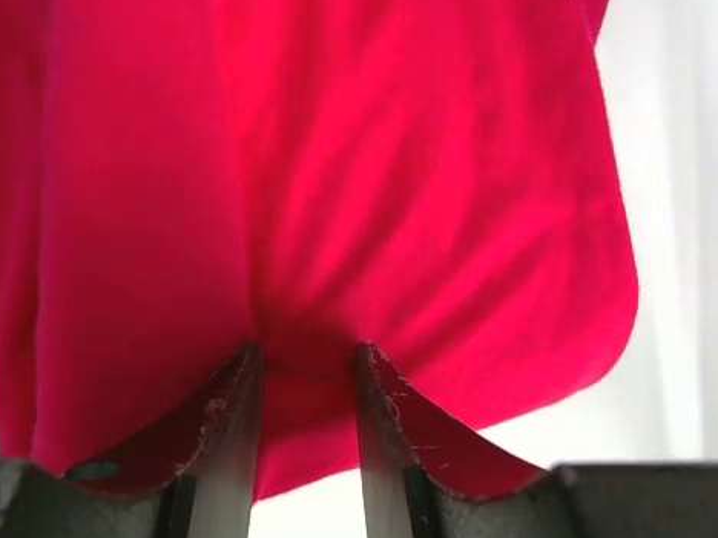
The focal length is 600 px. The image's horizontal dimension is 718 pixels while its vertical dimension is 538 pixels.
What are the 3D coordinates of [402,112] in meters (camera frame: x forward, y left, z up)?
(0.163, -0.011, 0.042)

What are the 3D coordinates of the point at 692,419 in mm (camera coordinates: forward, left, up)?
(379, -204, -93)

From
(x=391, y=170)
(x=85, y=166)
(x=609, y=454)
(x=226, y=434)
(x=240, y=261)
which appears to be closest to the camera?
(x=226, y=434)

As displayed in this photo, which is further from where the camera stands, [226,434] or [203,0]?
[203,0]

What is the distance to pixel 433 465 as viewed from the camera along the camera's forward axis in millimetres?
75

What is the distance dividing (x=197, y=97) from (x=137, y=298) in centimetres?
4.5

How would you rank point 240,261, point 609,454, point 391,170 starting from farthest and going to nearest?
point 609,454 → point 391,170 → point 240,261

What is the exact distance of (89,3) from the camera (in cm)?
11.2

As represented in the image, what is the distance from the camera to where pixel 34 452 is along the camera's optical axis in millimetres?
112

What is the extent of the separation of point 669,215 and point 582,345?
0.17 meters

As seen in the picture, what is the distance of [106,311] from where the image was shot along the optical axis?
0.12 m

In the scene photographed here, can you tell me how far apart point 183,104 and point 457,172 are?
0.271 ft

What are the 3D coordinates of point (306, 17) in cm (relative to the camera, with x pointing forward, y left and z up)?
(14.6, 1.3, 6.1)

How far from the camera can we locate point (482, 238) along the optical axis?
18.1cm

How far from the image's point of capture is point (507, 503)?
0.04 m

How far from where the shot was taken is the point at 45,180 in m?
0.11

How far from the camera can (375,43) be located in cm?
15.7

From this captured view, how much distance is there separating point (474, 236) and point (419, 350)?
0.04 m

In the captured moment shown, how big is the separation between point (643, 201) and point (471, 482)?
0.921 feet

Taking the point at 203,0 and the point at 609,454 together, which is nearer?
the point at 203,0

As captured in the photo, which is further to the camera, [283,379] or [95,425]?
[283,379]

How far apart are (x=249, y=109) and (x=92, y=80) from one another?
3.7cm

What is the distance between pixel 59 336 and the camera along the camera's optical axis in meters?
0.11
